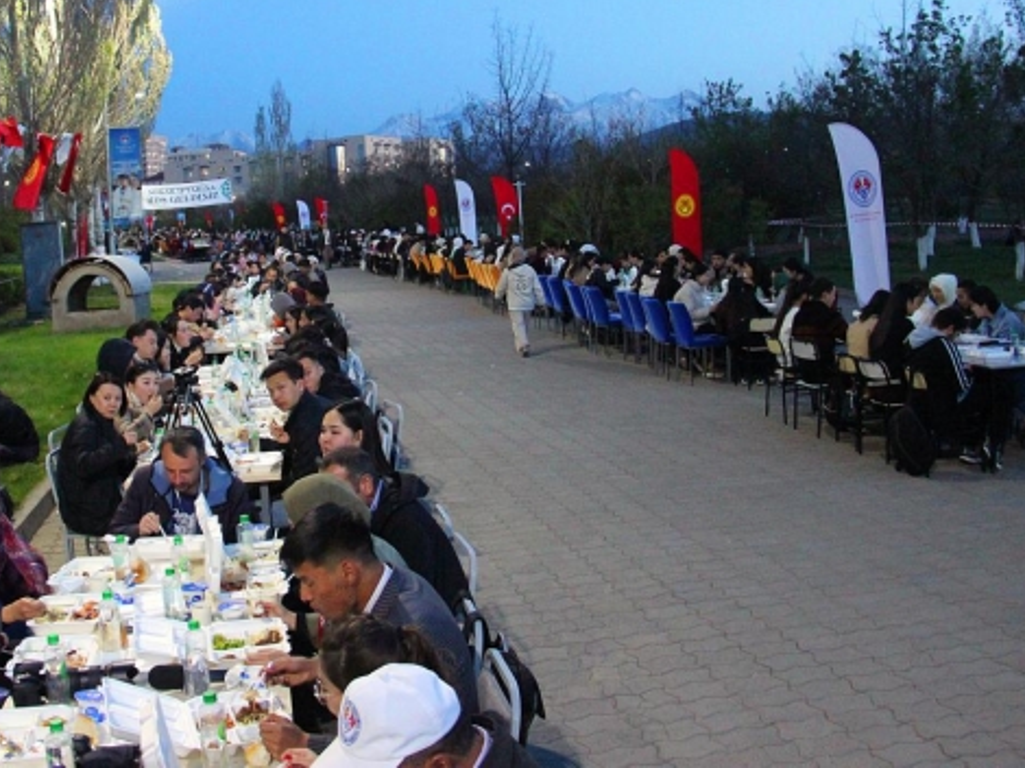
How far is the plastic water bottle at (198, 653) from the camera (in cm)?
500.0
